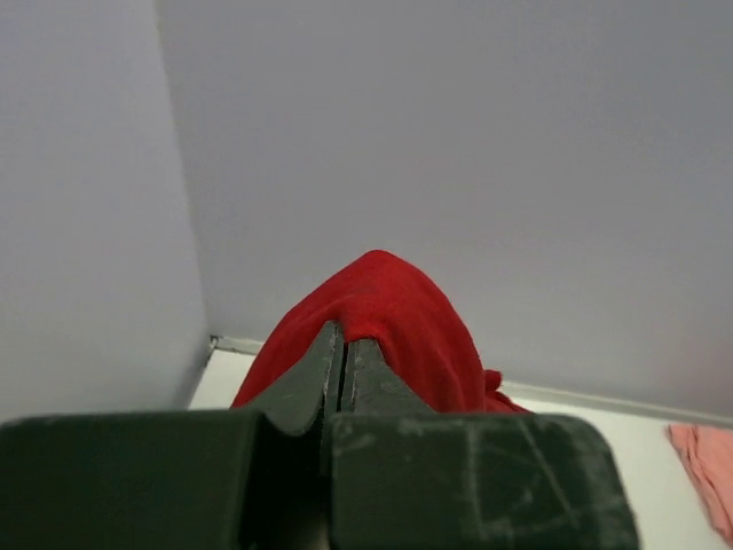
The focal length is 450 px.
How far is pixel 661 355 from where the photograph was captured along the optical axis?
2.734 ft

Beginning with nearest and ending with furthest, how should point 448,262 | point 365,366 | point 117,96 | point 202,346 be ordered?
point 365,366
point 117,96
point 448,262
point 202,346

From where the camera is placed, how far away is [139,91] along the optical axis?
531mm

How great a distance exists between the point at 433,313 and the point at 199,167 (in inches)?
23.49

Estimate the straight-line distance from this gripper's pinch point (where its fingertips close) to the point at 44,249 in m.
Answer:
0.403

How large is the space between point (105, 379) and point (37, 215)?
24.3 centimetres

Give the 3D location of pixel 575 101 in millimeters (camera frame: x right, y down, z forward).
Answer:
(258, -226, 558)

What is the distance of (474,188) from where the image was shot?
0.648 metres

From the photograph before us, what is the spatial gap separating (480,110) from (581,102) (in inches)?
4.89

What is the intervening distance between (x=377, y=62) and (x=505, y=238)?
32.4 cm

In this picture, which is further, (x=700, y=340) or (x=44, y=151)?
(x=700, y=340)

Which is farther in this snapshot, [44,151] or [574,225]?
[574,225]

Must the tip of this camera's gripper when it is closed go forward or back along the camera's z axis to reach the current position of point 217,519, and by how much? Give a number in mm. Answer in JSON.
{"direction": "back", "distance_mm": 118}

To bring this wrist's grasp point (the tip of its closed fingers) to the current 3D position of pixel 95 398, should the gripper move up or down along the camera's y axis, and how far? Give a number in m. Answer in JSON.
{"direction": "down", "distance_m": 0.126}

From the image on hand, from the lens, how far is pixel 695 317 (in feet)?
2.511

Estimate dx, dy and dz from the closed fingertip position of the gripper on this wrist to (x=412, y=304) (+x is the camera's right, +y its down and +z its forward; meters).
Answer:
(0.021, -0.008, 0.009)

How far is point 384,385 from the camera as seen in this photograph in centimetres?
9.2

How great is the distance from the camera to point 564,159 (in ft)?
1.995

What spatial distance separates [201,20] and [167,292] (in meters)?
0.386

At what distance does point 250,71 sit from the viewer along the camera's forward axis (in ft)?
1.867

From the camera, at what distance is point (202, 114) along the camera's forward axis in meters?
0.611

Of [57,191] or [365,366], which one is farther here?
[57,191]

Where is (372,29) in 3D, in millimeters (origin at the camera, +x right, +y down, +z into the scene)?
(4, -298, 526)

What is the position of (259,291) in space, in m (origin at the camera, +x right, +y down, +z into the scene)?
(-0.202, 0.019, 0.819)

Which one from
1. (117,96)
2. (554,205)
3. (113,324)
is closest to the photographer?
(117,96)

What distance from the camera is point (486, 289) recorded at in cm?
76.6

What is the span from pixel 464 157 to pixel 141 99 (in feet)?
1.374
